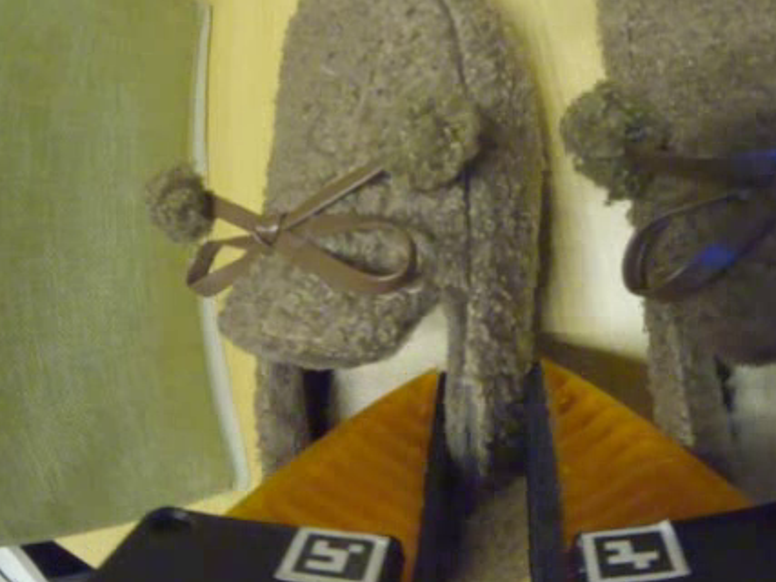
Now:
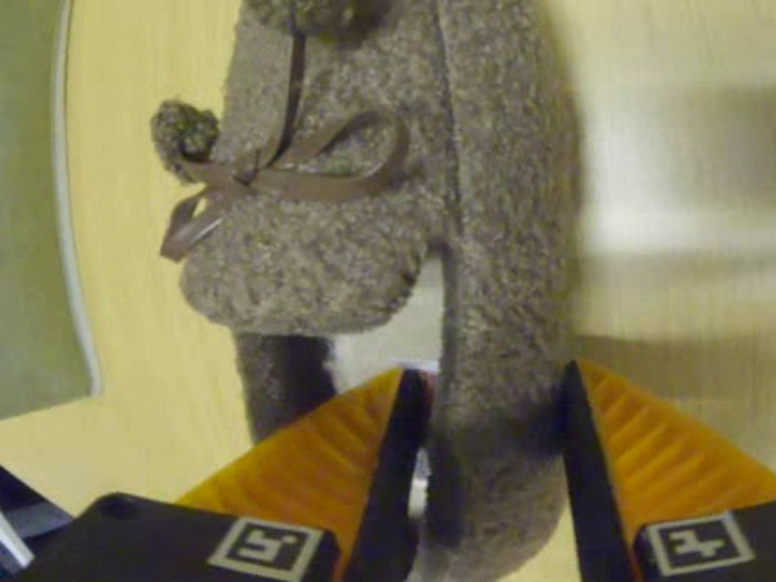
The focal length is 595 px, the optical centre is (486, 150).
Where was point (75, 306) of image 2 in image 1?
[221, 385]
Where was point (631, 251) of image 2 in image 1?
out of view
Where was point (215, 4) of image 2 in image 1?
hidden
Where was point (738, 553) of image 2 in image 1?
on the gripper
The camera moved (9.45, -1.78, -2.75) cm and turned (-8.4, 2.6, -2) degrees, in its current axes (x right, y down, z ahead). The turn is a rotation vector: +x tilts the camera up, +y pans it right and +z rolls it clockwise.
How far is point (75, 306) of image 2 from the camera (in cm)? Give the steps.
In image 1: (221, 385)
Lens distortion: too large to triangulate
Estimated depth ≈ 25.6 cm
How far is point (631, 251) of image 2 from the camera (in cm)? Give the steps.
In image 1: out of view, so can't triangulate
Estimated depth ≈ 16.3 cm
